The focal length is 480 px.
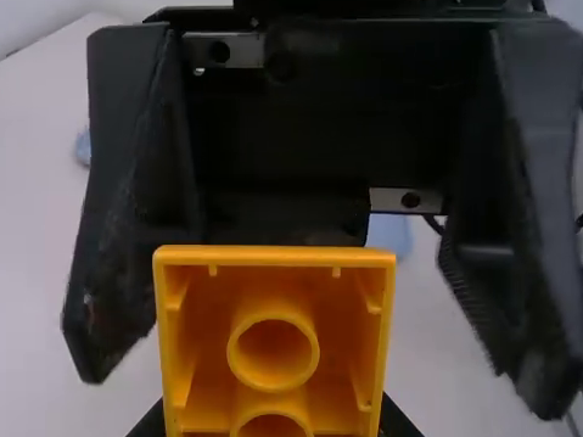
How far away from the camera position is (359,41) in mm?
118

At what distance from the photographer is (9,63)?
0.615 meters

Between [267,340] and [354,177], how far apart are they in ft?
0.240

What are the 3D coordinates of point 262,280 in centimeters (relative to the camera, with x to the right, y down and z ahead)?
(-0.5, 1.0, 7.4)

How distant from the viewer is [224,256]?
0.064 meters

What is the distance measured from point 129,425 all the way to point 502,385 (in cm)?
31.6

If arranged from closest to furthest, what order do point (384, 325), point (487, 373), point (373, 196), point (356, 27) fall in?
point (384, 325) < point (356, 27) < point (373, 196) < point (487, 373)

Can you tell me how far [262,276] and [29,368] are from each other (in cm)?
30.1

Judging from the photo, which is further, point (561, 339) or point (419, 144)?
point (419, 144)

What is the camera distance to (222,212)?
145 millimetres

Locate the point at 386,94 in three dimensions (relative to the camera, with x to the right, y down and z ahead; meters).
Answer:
(0.024, -0.032, 0.125)

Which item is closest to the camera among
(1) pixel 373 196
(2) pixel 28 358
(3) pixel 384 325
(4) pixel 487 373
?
(3) pixel 384 325

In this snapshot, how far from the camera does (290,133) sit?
134mm

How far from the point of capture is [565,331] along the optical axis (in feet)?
0.226

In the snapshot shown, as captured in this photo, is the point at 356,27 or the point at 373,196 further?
the point at 373,196

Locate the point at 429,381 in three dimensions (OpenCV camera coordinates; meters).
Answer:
(0.116, 0.137, 0.398)

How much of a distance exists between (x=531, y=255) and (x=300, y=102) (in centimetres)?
7.3

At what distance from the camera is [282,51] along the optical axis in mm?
121

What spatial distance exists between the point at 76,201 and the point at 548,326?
44.8 centimetres

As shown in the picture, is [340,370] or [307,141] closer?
[340,370]

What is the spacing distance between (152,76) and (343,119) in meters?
0.054

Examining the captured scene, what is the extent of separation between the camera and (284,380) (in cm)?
7.3

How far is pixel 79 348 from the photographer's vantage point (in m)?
0.072
